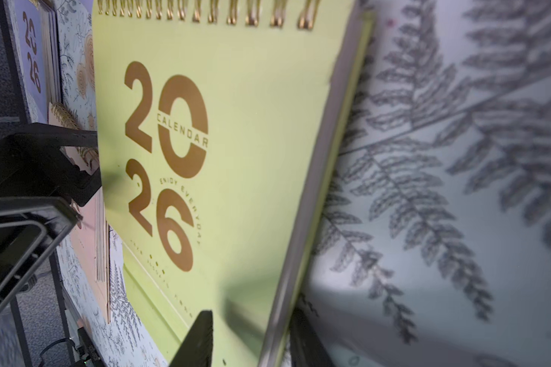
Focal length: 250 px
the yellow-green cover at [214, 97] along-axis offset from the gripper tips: 2.6 centimetres
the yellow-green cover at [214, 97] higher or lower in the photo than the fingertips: higher
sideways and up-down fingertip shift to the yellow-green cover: left 1.2 centimetres / up 7.3 centimetres
